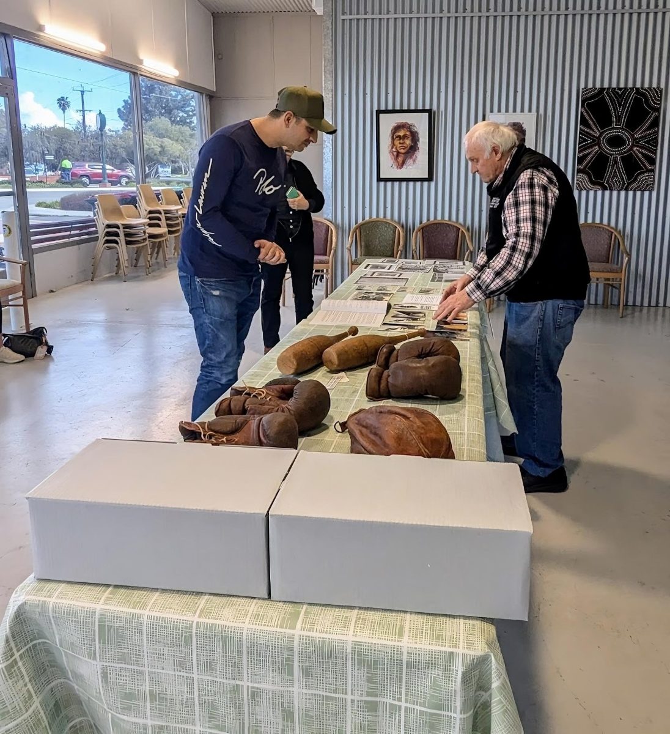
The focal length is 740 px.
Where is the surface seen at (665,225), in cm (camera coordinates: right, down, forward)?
(340, -145, 762)

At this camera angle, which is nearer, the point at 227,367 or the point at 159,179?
the point at 227,367

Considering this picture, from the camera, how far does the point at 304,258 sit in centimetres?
543

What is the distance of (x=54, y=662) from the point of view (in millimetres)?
1247

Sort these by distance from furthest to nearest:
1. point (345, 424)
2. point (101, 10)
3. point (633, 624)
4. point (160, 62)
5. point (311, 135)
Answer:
point (160, 62) > point (101, 10) > point (311, 135) > point (633, 624) > point (345, 424)

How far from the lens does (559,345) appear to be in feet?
10.1

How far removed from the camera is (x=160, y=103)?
12.0 meters

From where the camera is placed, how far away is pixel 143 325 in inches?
271

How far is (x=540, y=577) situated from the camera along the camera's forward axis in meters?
2.59

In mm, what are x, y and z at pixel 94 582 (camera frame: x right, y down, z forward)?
(-386, 344, 1188)

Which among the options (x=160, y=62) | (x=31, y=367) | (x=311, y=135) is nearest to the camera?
(x=311, y=135)

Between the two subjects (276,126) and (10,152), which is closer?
(276,126)

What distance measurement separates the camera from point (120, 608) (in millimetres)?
1152

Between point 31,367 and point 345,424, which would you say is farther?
point 31,367

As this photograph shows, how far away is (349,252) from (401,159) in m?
1.14

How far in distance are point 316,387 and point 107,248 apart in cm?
882

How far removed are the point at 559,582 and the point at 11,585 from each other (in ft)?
6.18

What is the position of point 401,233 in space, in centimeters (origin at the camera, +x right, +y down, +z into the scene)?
(70, -141, 780)

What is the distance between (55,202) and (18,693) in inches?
348

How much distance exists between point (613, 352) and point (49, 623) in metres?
5.31

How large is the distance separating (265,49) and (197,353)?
360 inches

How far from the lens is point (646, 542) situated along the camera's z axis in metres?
2.84

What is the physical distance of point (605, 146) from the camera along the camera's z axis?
7.48m
